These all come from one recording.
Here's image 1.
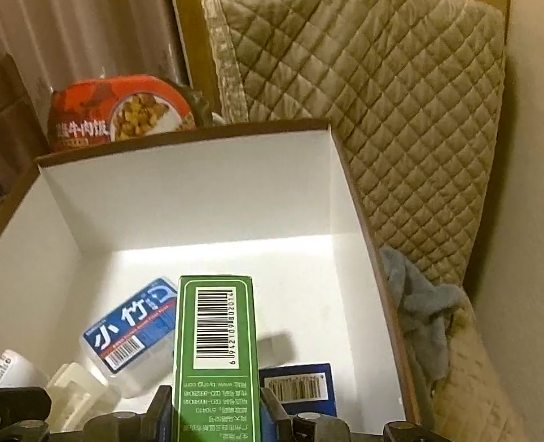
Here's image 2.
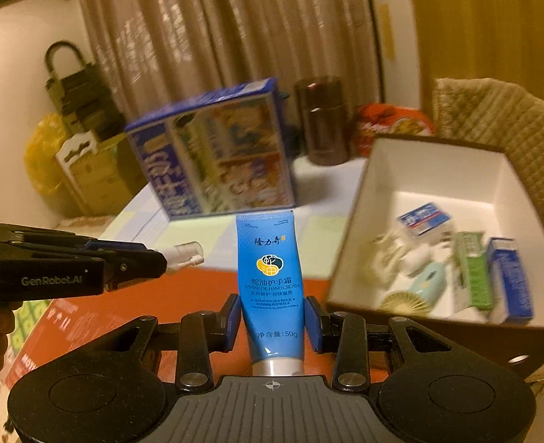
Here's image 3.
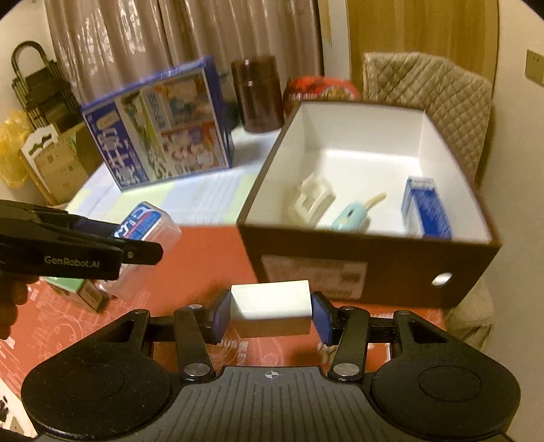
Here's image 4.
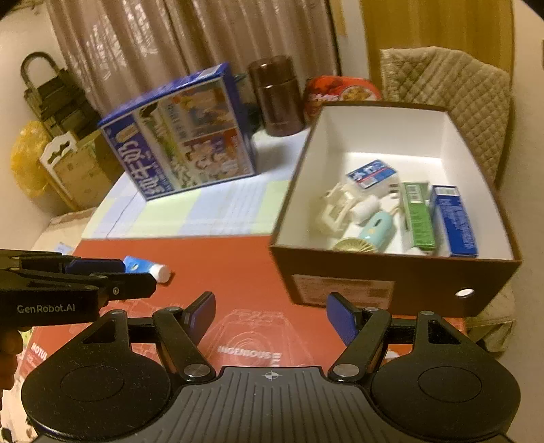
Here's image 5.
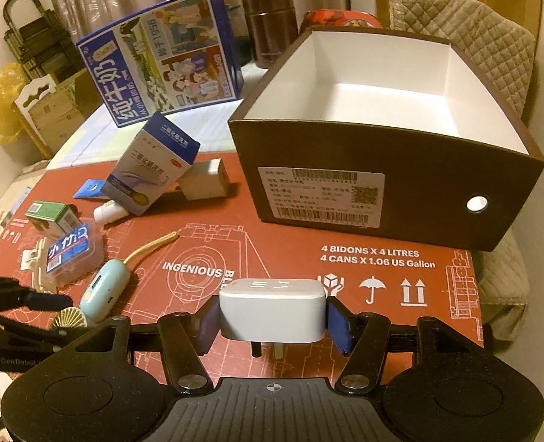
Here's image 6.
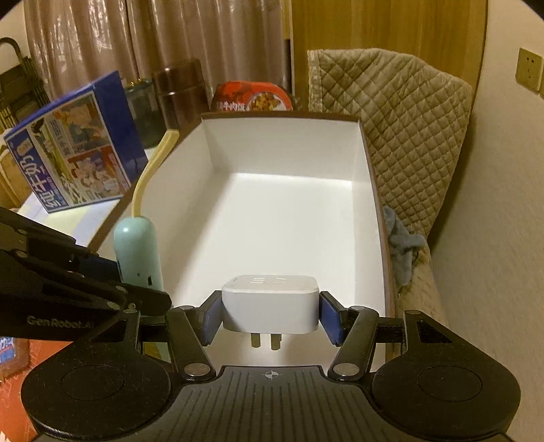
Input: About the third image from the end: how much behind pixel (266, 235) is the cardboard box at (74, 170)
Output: ~663 mm.
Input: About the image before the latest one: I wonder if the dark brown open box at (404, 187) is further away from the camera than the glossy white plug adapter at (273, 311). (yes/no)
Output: Yes.
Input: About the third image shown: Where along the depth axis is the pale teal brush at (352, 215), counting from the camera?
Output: ~324 mm.
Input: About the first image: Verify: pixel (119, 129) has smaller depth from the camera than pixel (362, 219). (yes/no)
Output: No.
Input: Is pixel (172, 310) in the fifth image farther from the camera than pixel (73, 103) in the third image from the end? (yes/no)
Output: No.
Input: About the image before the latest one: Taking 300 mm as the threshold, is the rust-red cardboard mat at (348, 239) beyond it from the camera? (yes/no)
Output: No.
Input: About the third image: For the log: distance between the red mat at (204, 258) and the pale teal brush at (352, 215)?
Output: ~212 mm.
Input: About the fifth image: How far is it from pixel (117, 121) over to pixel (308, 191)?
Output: ~489 mm.
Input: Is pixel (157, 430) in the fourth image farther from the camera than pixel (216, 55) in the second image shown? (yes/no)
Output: No.
